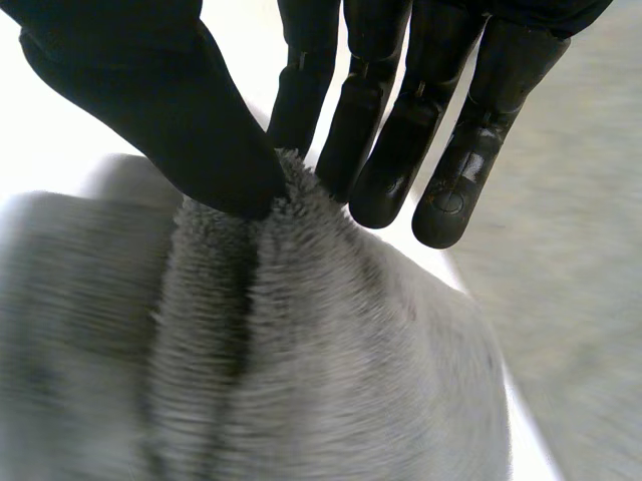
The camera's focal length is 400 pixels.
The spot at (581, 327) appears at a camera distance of 55.0 centimeters.
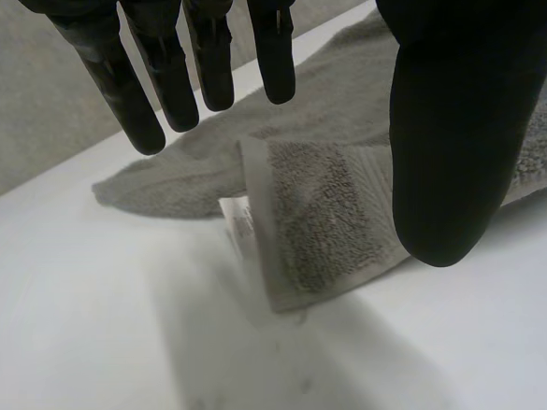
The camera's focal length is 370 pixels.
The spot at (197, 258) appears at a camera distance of 25.4 centimeters.
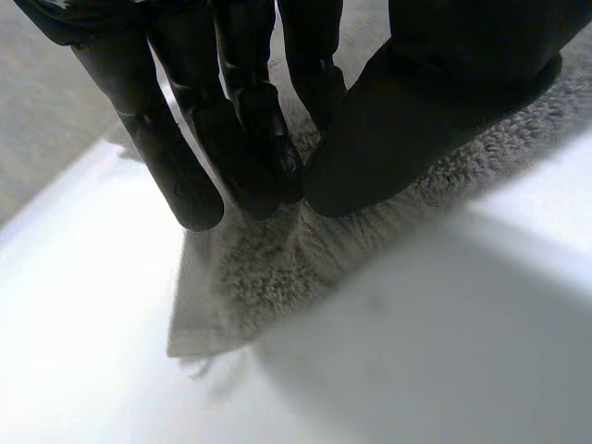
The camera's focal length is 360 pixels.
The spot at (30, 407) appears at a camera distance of 17.4 centimeters.
